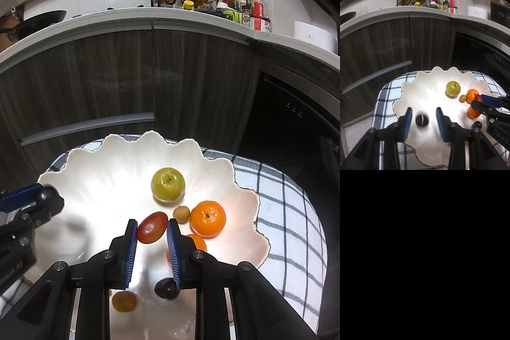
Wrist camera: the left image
Please work out how wide the red oval fruit located at (152, 227) is. Give it in millimetres. No need to be exact.
Approx. 19 millimeters.
Give your best guess for how wide the green apple located at (168, 184) is. Give it in millimetres. No need to be exact.
Approx. 46 millimeters.
How far does the small brown fruit located at (181, 215) lie from the point of view of this shot? Give it in millimetres. No need to be exact.
Approx. 202 millimeters.
